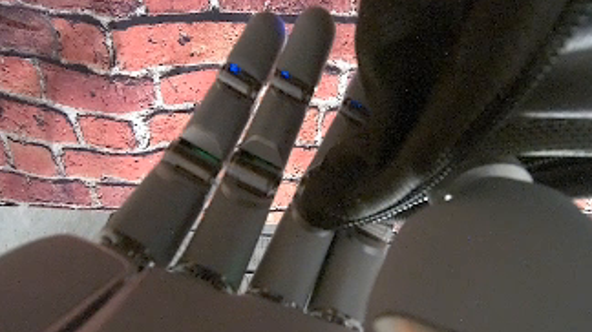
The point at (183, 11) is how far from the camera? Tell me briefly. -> 0.593 m or so.
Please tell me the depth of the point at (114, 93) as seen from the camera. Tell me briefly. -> I'd say 0.648 m.
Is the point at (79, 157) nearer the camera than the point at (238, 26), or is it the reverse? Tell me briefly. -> the point at (238, 26)
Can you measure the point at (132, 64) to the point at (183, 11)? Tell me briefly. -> Around 0.106 m, point to point.
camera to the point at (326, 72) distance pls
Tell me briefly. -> The depth is 0.664 m.
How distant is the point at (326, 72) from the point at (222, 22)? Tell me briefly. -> I'd say 0.172 m.
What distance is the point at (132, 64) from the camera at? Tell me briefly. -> Somewhere near 0.620 m.
